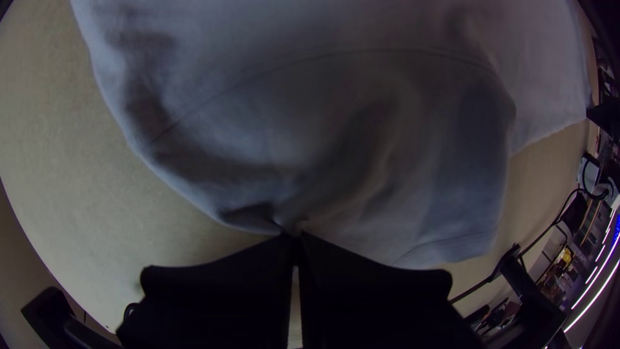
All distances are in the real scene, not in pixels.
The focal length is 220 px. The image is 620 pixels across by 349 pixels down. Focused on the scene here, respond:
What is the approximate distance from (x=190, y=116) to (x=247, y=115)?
2.4cm

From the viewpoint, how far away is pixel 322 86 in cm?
8.3

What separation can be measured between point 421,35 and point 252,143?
3.62 inches

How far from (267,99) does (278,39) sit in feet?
0.081

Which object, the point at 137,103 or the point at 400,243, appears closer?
the point at 137,103

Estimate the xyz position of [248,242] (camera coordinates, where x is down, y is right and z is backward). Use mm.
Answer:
(36, -26, -117)

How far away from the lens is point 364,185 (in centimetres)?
10.1

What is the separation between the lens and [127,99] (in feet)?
0.237

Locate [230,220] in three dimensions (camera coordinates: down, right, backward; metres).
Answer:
(0.021, -0.032, -0.105)

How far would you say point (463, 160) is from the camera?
10.4 centimetres

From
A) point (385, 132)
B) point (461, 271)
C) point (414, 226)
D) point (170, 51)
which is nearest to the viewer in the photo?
point (170, 51)

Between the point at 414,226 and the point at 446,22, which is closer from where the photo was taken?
the point at 446,22

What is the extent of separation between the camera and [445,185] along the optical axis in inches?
4.35

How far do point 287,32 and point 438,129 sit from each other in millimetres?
86

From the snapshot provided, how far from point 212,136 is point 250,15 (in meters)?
0.052

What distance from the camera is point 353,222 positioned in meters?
0.115

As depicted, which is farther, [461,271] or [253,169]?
[461,271]

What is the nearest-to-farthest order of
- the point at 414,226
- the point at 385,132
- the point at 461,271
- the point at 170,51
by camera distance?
the point at 170,51, the point at 385,132, the point at 414,226, the point at 461,271

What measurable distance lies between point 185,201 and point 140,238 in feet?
0.165

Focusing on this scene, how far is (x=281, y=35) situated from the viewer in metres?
0.073

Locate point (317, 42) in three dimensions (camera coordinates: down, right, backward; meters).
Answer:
(-0.053, 0.008, -0.076)

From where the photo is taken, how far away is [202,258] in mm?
121

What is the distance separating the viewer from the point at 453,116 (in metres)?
0.094
